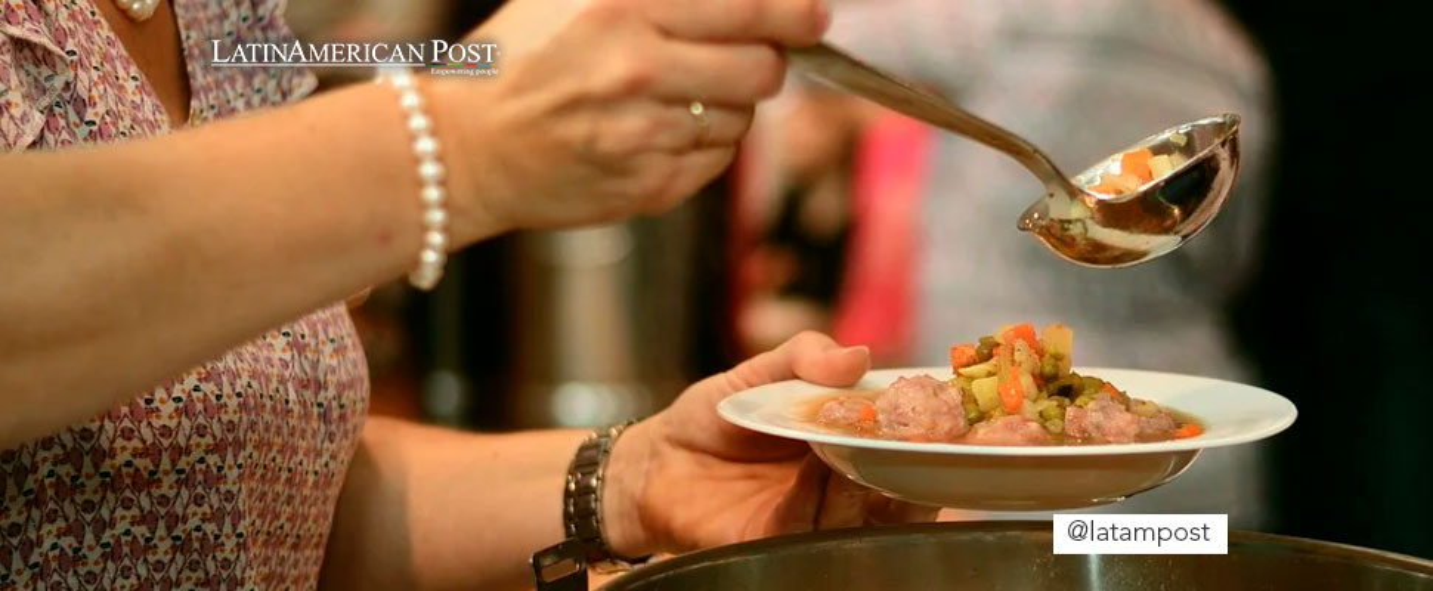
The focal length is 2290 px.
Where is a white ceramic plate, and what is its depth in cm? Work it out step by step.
Location: (1018, 461)
Endpoints: (730, 421), (1293, 421)
Size in pixels = 1293 - 730 = 563 px
True size ~ 22.3 cm
Distance = focal length * true size / size in pixels = 2290 * 22.3 / 563 = 90.7 cm
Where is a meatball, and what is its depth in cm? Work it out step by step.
Location: (922, 410)
Endpoints: (876, 405), (963, 415)
Size in pixels = sqrt((963 - 876)**2 + (415 - 405)**2) = 88 px
True size ~ 3.7 cm
Distance = focal length * true size / size in pixels = 2290 * 3.7 / 88 = 96.3 cm
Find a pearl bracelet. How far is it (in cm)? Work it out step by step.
Location: (426, 180)
Endpoints: (405, 68), (438, 281)
Size in pixels = sqrt((438 - 405)**2 + (281 - 68)**2) = 216 px
True size ~ 7.2 cm
Distance = focal length * true size / size in pixels = 2290 * 7.2 / 216 = 76.3 cm
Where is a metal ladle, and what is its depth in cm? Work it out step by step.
Location: (1070, 198)
Endpoints: (791, 61), (1212, 216)
Size in pixels = sqrt((1212 - 791)**2 + (216 - 61)**2) = 449 px
True size ~ 19.2 cm
Distance = focal length * true size / size in pixels = 2290 * 19.2 / 449 = 97.9 cm
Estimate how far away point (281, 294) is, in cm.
76.1
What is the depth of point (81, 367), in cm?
74.9
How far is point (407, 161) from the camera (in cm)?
76.1
